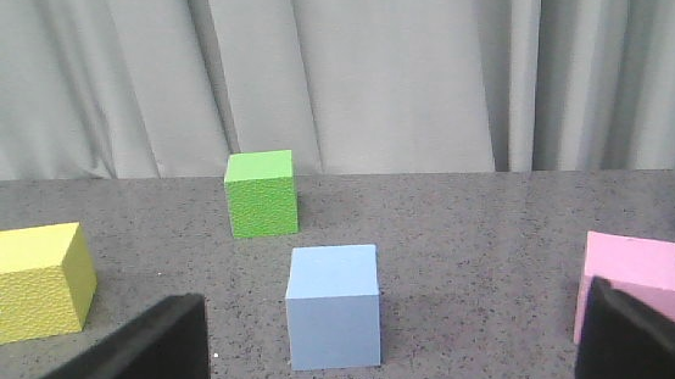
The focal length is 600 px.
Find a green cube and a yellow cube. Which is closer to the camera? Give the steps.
Green cube: pixel (258, 178), depth ≈ 53.6 cm
Yellow cube: pixel (46, 269), depth ≈ 42.0 cm
Compare the depths: 42.0 < 53.6
Closer: yellow cube
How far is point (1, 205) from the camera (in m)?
0.633
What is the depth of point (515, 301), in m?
0.467
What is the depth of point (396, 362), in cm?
41.2
